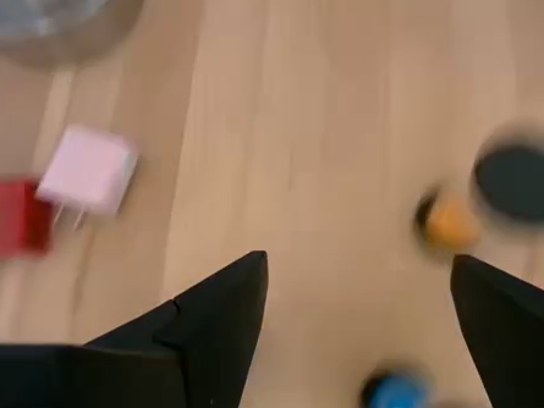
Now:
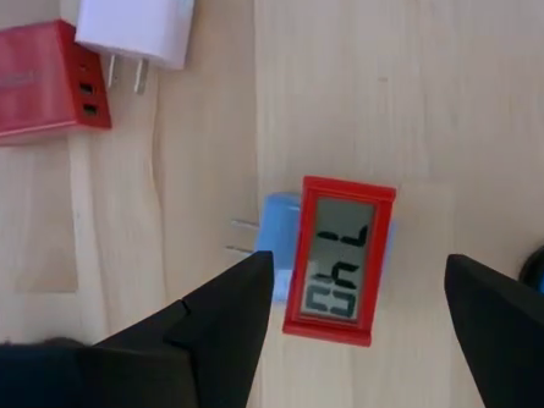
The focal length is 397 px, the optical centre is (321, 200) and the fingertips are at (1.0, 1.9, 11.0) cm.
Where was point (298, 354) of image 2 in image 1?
out of view
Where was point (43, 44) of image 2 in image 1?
[10, 191]
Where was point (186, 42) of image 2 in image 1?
[122, 196]
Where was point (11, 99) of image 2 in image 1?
out of view
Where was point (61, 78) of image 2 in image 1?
[17, 215]
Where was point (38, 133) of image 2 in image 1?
out of view
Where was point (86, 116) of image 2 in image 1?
[29, 244]
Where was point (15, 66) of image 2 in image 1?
out of view
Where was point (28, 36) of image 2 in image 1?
[0, 184]
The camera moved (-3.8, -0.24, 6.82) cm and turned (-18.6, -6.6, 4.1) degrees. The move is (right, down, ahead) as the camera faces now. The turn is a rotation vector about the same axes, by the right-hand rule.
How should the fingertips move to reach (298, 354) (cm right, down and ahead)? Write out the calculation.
Match in image 1: out of view, so can't triangulate
Depth ≈ 19.7 cm
Right of the camera = (x - centre x) × depth / focal length = (298 - 321) × 19.7 / 397 = -1.1 cm
Down from the camera = (y - centre y) × depth / focal length = (354 - 200) × 19.7 / 397 = 7.6 cm
From the fingertips = (right, down, depth) - fingertips = (-1.1, 7.6, 19.7) - (1.0, 1.9, 11.0) = (-2.1, 5.7, 8.7) cm
Between the fingers? no
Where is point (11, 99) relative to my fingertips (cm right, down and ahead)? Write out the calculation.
Match in image 1: out of view, so can't triangulate
Depth ≈ 16.6 cm
Right of the camera ≈ -13.1 cm
Down from the camera ≈ -4.3 cm
From the fingertips = (right, down, depth) - fingertips = (-13.1, -4.3, 16.6) - (1.0, 1.9, 11.0) = (-14.1, -6.2, 5.6) cm
Between the fingers? no
